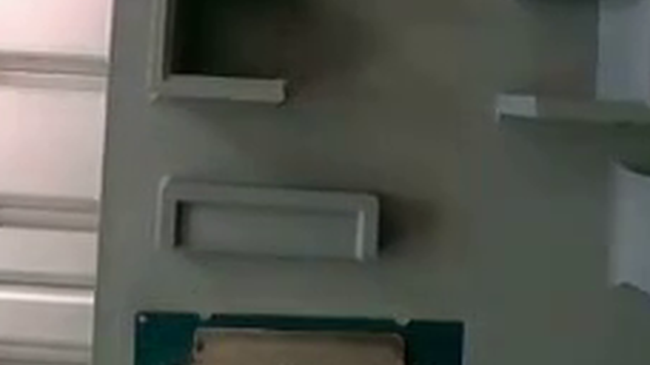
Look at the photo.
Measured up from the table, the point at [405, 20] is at 0.0 centimetres.
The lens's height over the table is 31.8 centimetres.
